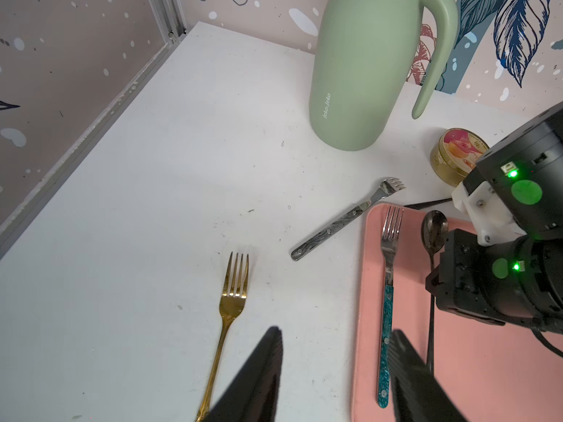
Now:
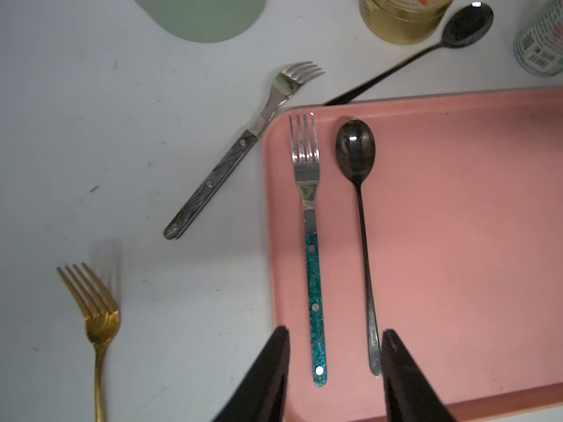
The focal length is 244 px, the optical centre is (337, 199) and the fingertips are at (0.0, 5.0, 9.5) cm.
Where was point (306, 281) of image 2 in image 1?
[380, 319]
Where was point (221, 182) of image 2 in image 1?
[334, 232]
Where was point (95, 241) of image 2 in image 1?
[242, 244]
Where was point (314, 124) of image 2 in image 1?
[400, 215]
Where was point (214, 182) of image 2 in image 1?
[331, 231]
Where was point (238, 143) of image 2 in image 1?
[351, 212]
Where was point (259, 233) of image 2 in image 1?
[352, 276]
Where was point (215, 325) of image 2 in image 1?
[309, 333]
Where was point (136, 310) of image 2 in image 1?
[256, 302]
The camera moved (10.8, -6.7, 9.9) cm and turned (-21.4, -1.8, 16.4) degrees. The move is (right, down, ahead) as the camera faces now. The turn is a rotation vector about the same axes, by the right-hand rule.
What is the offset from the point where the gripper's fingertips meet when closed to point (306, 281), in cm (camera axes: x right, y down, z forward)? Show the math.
In image 1: (380, 319)
Lens distortion: small
Corrected for the turn = (380, 319) rotated by (21.4, 1.8, -16.4) degrees = (401, 205)
Disparity in x = 401 − 306 = 95 px
Pixels from centre = 401 − 337 = 64 px
Depth = (focal length × move right − pixels from centre × move ahead) / disparity = (244 × 10.8 − 64 × 9.9) / 95 = (2635.2 − 633.6) / 95 = 2001.6 / 95 = 21.1 cm
Right of the camera ≈ -2.7 cm
Down from the camera ≈ 6.6 cm
From the fingertips = (right, down, depth) − fingertips = (-2.7, 6.6, 21.1) − (0.0, 5.0, 9.5) = (-2.7, 1.6, 11.6) cm
Is that point where the fingertips would close? no
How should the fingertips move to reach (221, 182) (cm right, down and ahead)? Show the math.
In image 1: (334, 232)
Lens distortion: small
Corrected for the turn = (334, 232) rotated by (21.4, 1.8, -16.4) degrees = (338, 139)
Disparity in x = 338 − 221 = 117 px
Pixels from centre = 338 − 337 = 1 px
Depth = (focal length × move right − pixels from centre × move ahead) / disparity = (244 × 10.8 − 1 × 9.9) / 117 = (2635.2 − 9.9) / 117 = 2625.3 / 117 = 22.4 cm
Right of the camera = (x − centre x) × depth / focal length = (221 − 337) × 22.4 / 244 = -10.6 cm
Down from the camera = (y − centre y) × depth / focal length = (182 − 199) × 22.4 / 244 = -1.6 cm
From the fingertips = (right, down, depth) − fingertips = (-10.6, -1.6, 22.4) − (0.0, 5.0, 9.5) = (-10.6, -6.6, 12.9) cm
Is that point where the fingertips would close? no
